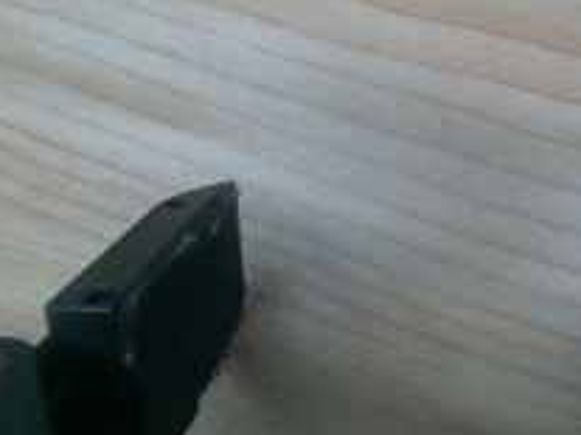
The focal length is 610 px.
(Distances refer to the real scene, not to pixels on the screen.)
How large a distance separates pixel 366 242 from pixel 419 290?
0.013 m

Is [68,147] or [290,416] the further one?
[68,147]

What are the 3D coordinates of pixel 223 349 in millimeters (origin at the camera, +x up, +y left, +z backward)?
(-21, 10, -99)

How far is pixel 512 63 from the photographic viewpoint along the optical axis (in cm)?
11.7

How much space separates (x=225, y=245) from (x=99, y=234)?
0.126 ft

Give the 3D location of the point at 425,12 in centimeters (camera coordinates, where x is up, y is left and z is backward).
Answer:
(4.3, -2.8, -12.4)

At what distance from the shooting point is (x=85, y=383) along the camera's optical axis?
2.66 inches

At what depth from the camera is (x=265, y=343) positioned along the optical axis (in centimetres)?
10.3

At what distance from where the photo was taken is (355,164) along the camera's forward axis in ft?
0.372

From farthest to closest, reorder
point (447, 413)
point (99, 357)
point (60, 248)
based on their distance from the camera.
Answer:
point (60, 248) → point (447, 413) → point (99, 357)

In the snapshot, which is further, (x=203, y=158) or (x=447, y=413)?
(x=203, y=158)

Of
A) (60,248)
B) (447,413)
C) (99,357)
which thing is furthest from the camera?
(60,248)

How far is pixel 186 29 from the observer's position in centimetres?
13.2

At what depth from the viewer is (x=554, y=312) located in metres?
0.097

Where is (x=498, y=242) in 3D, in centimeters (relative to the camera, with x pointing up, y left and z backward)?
(-0.5, -3.6, -10.3)

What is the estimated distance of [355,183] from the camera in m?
0.112

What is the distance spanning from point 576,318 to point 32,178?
0.333 ft

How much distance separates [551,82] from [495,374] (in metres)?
0.058

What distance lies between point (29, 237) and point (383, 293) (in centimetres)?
6.4

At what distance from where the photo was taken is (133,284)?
0.068 meters

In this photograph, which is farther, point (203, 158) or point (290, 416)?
point (203, 158)

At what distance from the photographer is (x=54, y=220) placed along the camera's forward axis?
0.391ft
